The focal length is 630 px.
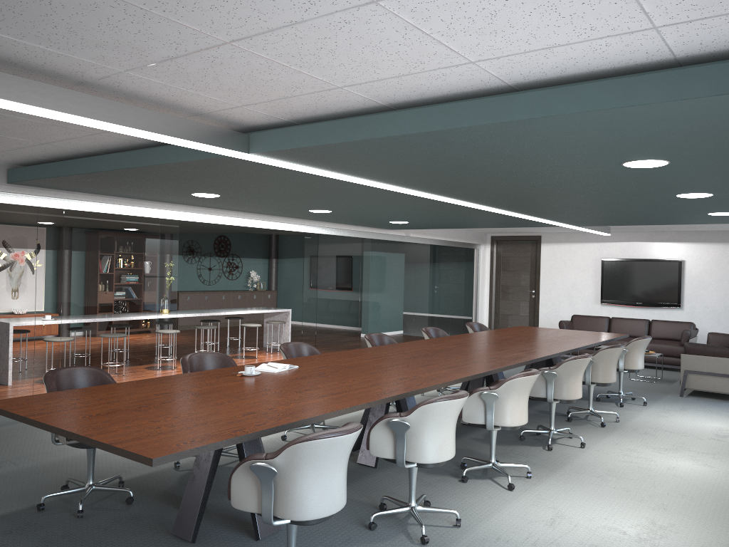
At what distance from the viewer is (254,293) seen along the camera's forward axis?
15.1 metres

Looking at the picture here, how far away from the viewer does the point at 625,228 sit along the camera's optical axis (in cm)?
1043

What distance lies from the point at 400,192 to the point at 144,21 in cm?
321

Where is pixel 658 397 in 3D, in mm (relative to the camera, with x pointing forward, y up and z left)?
(7382, -1452, -3442)

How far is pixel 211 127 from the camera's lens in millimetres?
3321

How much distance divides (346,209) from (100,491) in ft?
12.4

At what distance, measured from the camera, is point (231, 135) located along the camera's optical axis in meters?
3.43

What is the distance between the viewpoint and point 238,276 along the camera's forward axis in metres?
15.2

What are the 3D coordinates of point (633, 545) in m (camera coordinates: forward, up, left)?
(3.30, -1.42, -1.40)

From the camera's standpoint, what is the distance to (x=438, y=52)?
89.7 inches

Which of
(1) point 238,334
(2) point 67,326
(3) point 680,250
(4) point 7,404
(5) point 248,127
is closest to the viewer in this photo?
(4) point 7,404

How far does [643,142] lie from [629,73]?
591 millimetres

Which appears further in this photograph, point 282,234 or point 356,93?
point 282,234

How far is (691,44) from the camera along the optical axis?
2.13 m

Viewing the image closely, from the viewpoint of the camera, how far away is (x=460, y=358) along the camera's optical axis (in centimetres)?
509

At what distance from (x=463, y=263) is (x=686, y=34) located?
10108 millimetres

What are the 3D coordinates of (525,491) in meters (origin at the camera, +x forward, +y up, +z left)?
(4.07, -1.41, -1.04)

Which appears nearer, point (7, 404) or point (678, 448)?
point (7, 404)

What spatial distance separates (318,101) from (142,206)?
3875 mm

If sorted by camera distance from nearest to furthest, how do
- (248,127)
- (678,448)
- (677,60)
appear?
(677,60) < (248,127) < (678,448)

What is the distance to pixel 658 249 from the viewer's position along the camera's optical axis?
10796mm

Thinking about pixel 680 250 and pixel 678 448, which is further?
pixel 680 250

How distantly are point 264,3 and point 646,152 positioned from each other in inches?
84.8
